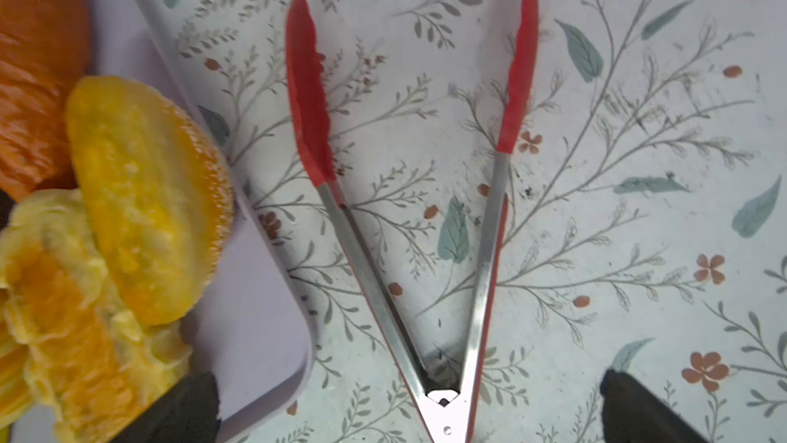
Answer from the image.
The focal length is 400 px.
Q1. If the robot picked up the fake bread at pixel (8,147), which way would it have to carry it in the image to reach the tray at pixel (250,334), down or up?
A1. down

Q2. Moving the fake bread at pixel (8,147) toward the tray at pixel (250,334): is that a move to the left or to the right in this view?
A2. right

